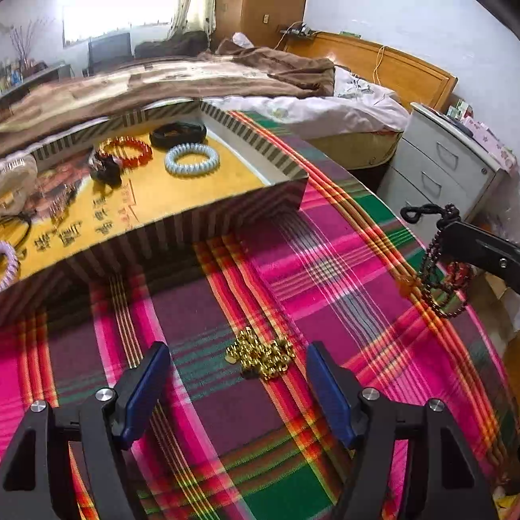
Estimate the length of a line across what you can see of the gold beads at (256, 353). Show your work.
Physical span ≈ 3.4 cm
Edges: (228, 346), (289, 363)
Apparent span = sqrt((289 - 228)^2 + (363 - 346)^2) = 63 px
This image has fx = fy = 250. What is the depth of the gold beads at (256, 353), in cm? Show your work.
Depth = focal length * physical span / apparent span = 250 * 3.4 / 63 = 13.5 cm
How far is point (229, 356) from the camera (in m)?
0.12
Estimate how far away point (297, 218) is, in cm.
18.8
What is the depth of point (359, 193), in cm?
22.1
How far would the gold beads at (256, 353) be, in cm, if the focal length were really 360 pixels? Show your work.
Depth = focal length * physical span / apparent span = 360 * 3.4 / 63 = 19.4 cm
